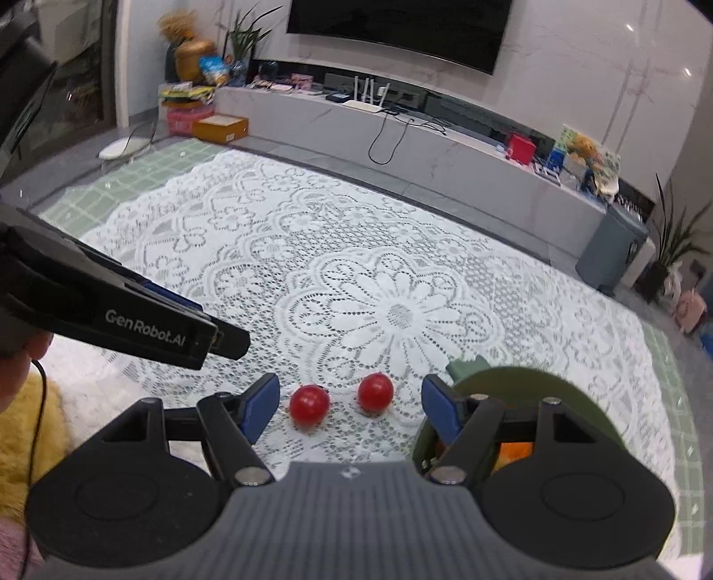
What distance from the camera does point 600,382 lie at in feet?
1.115

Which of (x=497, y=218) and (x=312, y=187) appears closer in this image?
(x=312, y=187)

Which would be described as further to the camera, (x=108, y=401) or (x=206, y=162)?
(x=206, y=162)

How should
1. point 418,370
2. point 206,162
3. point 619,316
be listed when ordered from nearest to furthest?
point 418,370 < point 619,316 < point 206,162

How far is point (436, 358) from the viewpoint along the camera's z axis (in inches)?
12.96

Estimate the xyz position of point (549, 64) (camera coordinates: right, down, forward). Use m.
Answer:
(1.025, -1.223, 1.173)

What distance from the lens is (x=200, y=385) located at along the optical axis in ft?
0.853

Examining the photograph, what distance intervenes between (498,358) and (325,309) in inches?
7.77

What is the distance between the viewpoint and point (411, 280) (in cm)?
40.9

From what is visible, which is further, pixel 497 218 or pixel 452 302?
pixel 497 218

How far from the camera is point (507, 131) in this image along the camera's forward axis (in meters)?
1.559

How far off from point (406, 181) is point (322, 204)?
51.85 inches

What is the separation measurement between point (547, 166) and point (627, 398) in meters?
1.624

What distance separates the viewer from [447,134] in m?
1.518

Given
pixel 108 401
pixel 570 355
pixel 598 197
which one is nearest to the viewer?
pixel 108 401

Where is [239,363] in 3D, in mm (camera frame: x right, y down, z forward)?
(-101, 57, 286)

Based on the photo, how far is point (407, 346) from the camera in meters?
0.334

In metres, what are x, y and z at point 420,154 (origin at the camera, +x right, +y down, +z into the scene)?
(0.354, -0.745, 1.574)

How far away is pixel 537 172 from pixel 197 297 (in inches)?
66.03

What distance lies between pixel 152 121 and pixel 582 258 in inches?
121.88

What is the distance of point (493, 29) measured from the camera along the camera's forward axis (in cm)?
113.3

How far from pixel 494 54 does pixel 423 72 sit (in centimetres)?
42.6

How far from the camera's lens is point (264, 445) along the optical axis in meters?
0.236
